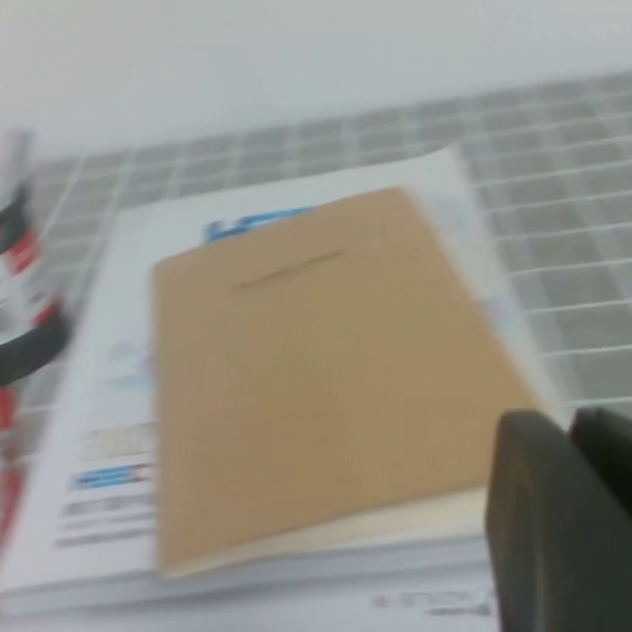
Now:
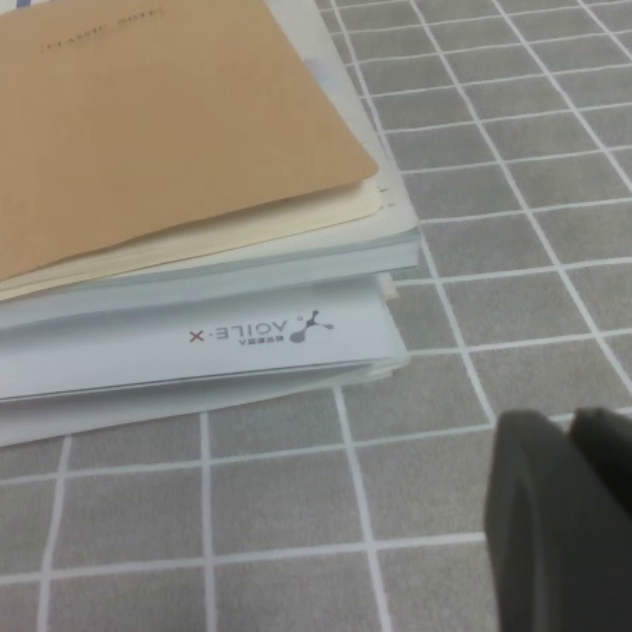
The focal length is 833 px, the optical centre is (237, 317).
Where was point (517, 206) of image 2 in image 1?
out of view
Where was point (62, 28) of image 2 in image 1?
[250, 266]
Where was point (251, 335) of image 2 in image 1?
[438, 604]
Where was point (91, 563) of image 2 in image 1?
out of view
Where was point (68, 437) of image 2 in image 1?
out of view
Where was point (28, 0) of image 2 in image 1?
[220, 227]
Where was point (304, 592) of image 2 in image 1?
out of view
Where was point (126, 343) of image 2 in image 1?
[311, 606]
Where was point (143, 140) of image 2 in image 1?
[328, 401]
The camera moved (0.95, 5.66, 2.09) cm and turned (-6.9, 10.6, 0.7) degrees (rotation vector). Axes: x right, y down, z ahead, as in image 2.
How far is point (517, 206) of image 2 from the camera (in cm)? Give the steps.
In image 1: out of view, so can't triangulate
Depth by eye ≈ 36.2 cm
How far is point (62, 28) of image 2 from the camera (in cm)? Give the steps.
In image 1: (250, 266)
Lens distortion: small
Without the rotation = (250, 266) rotated by (6.9, -10.6, -0.7) degrees = (92, 163)
Disparity in y = 163 − 28 = 135 px
Pixels from centre = 163 − 317 = -154 px
Depth = (focal length × move down − pixels from centre × move ahead) ÷ disparity = (833 × 5.66 − (-154) × 2.09) ÷ 135 = (4714.78 − (-321.86)) ÷ 135 = 5036.64 ÷ 135 = 37.3 cm
